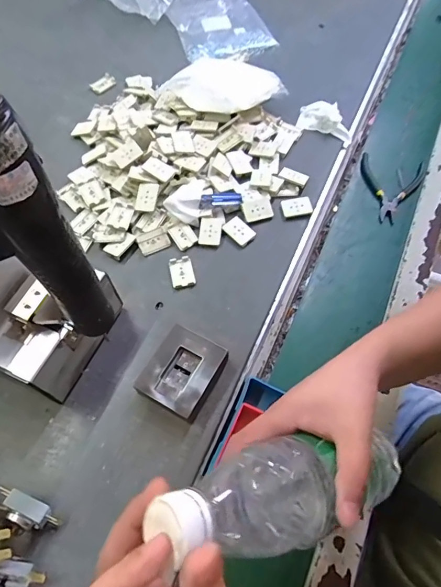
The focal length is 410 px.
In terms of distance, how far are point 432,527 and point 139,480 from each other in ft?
0.910

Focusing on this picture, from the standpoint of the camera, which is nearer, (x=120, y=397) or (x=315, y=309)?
(x=120, y=397)

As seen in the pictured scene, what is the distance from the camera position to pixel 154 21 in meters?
0.693

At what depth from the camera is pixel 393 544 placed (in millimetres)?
413

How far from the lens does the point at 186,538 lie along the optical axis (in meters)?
0.187

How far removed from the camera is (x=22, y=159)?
0.623 feet

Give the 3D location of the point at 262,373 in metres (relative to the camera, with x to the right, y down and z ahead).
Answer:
(0.049, 0.093, 0.473)

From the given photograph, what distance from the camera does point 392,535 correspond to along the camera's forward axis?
418 mm

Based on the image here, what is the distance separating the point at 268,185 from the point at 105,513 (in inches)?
16.45

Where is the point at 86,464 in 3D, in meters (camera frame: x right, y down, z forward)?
(-0.130, 0.166, 0.394)

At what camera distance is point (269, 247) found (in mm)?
510

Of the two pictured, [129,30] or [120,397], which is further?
[129,30]

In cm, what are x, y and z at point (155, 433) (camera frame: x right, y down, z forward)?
(-6.5, 14.0, 40.7)

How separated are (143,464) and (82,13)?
0.767 meters

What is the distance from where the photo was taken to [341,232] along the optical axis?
21.97 inches

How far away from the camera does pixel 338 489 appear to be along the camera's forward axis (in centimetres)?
25.9

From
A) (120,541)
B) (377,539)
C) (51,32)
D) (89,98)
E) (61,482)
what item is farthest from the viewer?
(51,32)

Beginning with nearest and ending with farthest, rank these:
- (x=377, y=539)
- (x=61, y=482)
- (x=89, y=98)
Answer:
(x=61, y=482) < (x=377, y=539) < (x=89, y=98)

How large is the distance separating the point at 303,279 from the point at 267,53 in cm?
42.3

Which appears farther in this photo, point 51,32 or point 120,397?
point 51,32

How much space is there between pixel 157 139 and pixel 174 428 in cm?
36.7

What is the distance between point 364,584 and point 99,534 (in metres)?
0.283

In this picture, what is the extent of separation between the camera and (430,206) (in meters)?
0.581
